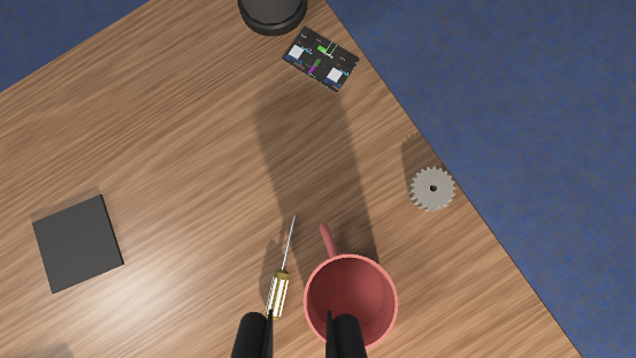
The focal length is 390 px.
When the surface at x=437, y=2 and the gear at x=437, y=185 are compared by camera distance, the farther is the surface at x=437, y=2.
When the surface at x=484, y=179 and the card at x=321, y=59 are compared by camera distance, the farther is the surface at x=484, y=179.
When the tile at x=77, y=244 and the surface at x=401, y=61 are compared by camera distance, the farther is the surface at x=401, y=61.
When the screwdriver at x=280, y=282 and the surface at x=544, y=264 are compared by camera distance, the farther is the surface at x=544, y=264.
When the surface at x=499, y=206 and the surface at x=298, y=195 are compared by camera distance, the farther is the surface at x=499, y=206.
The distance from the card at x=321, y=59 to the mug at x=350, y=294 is 29.2 centimetres.
